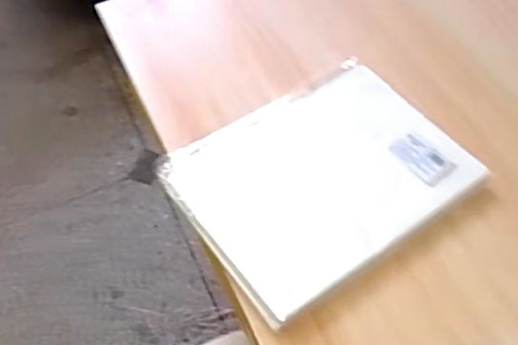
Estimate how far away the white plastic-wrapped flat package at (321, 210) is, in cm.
61.3
